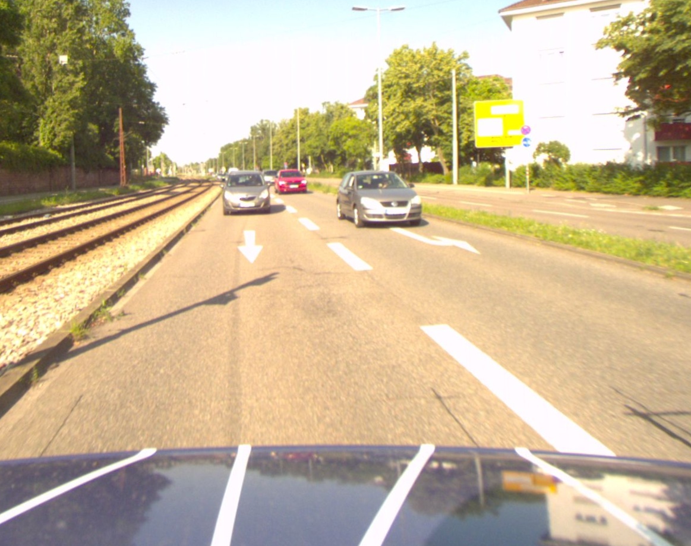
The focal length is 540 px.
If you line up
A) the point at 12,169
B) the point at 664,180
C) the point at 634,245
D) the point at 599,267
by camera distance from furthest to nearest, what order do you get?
1. the point at 12,169
2. the point at 664,180
3. the point at 634,245
4. the point at 599,267

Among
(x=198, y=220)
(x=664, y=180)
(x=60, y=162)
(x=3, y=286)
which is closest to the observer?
(x=3, y=286)

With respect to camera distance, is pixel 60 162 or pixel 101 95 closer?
pixel 60 162

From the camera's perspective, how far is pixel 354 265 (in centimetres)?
966

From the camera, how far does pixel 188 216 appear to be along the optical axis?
18.6m

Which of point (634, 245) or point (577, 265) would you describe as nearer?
point (577, 265)

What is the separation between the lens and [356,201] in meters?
14.7

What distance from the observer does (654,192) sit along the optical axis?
2629cm

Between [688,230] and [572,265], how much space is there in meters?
7.07

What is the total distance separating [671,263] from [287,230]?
850 cm

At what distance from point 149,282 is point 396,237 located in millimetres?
6305

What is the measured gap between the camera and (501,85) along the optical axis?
2499 inches

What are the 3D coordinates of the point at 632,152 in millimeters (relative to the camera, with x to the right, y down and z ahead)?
(20372, -9166, 43276)

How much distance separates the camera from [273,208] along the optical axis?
22035 millimetres

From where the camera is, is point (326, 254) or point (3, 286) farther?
point (326, 254)

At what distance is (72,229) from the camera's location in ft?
49.0

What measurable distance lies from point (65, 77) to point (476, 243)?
3756 centimetres

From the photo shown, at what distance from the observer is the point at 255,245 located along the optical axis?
39.5 feet

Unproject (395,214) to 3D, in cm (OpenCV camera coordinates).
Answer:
(115, -157, 1450)

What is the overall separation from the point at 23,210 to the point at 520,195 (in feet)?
77.5

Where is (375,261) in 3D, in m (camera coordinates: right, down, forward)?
(0.43, -0.25, 9.96)

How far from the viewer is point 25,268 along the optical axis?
9.05 m

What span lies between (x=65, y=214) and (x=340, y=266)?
52.4ft
